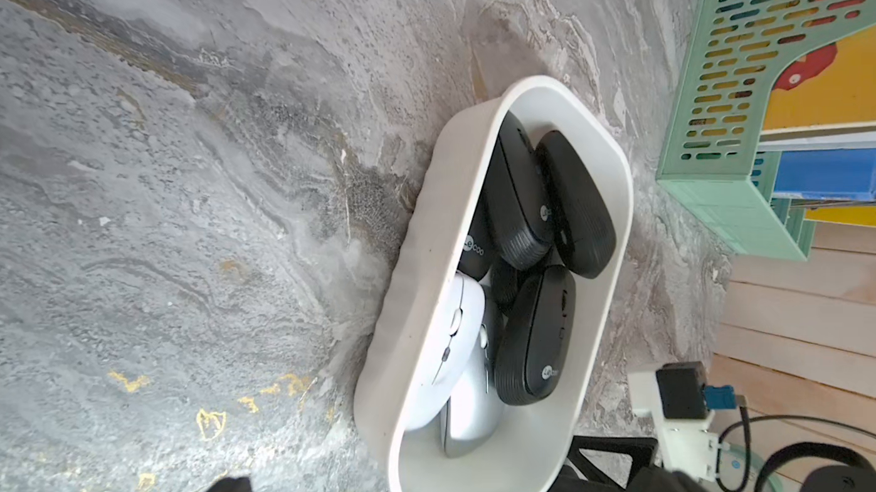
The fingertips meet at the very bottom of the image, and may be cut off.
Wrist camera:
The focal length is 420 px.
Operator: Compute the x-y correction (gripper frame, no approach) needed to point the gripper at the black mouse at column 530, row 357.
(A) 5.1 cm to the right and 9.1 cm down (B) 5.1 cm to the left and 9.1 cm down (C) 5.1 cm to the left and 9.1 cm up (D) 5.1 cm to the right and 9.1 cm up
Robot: (A)
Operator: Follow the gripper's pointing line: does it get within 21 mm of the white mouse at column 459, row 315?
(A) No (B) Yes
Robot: (A)
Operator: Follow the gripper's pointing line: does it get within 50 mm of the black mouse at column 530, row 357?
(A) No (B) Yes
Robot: (A)
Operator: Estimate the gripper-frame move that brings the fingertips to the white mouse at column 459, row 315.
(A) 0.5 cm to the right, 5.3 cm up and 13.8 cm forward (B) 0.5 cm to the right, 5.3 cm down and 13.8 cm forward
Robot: (B)
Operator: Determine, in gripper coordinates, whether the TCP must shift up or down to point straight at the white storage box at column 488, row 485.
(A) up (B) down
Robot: (B)
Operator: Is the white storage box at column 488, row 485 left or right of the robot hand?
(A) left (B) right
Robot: (B)
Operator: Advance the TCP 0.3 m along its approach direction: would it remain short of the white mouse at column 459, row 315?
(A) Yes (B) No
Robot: (B)
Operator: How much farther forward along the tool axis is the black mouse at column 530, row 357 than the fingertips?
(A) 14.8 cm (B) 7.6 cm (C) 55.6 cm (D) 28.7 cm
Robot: (A)
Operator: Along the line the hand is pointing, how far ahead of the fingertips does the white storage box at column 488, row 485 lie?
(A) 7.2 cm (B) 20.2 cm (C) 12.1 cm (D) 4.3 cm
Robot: (C)
